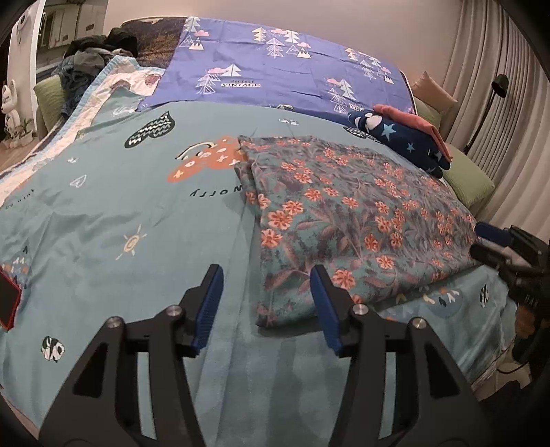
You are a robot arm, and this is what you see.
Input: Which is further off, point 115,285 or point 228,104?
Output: point 228,104
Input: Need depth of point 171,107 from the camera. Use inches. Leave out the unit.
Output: 21.4
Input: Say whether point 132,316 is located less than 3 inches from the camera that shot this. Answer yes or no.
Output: no
